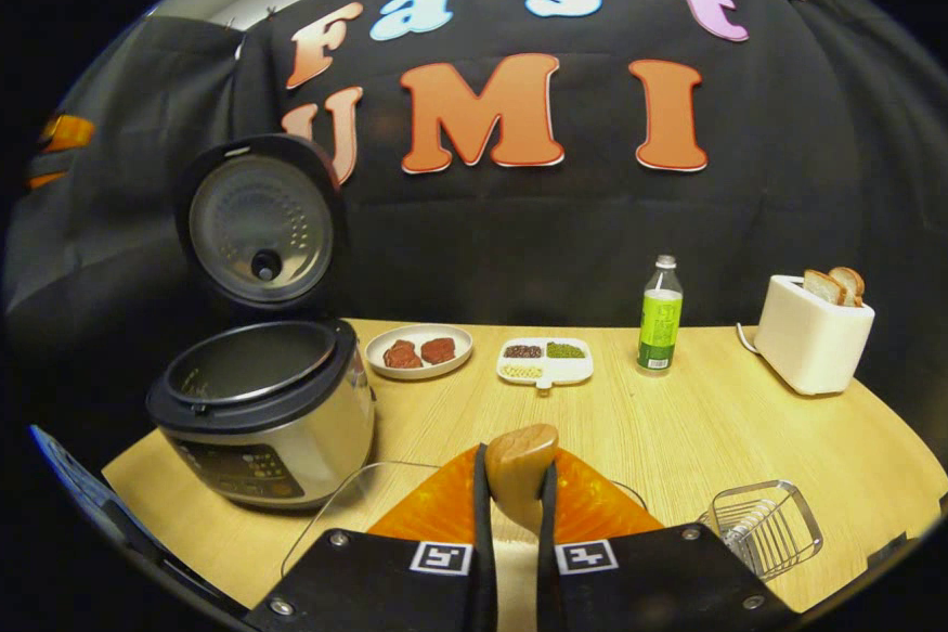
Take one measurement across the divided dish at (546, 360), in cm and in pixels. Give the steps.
Actual span ≈ 16.2 cm
Edges: (496, 363), (593, 363)
Apparent span = 593 - 496 = 97 px
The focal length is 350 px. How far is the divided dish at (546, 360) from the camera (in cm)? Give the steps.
Distance = focal length * actual span / apparent span = 350 * 16.2 / 97 = 58.5 cm
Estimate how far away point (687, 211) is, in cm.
64.9
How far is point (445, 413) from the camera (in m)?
0.445
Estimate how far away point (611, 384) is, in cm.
50.2
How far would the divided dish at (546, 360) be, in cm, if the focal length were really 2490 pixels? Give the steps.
Distance = focal length * actual span / apparent span = 2490 * 16.2 / 97 = 415.9 cm
